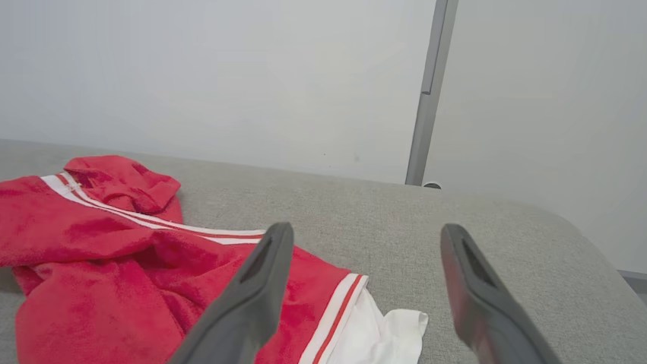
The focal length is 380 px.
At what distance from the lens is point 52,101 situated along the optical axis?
2.347 feet

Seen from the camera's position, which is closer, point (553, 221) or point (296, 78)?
point (553, 221)

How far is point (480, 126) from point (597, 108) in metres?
0.204

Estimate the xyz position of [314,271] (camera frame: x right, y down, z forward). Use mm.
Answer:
(-7, 72, 303)

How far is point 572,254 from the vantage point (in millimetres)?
394

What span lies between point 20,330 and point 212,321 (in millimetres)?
224

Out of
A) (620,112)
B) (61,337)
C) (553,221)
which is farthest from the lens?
(620,112)

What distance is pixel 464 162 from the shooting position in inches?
27.01

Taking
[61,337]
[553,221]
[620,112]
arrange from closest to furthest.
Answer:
[61,337], [553,221], [620,112]

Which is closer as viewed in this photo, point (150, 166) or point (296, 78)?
point (150, 166)

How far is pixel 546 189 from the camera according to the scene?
0.690 m

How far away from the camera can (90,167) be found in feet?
1.279

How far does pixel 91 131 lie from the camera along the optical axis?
73.6 centimetres

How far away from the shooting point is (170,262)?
0.278m

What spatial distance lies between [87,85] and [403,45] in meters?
0.558

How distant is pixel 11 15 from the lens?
0.649 meters

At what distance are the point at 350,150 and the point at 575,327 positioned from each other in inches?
18.48

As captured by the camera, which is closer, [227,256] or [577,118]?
[227,256]

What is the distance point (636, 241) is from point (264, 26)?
2.777ft

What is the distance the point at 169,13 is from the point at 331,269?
0.528m

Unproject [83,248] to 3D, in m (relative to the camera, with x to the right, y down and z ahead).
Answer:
(-0.154, 0.042, 0.256)

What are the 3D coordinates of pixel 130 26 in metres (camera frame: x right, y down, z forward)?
(-0.317, -0.257, 0.636)

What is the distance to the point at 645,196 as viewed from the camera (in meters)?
0.666
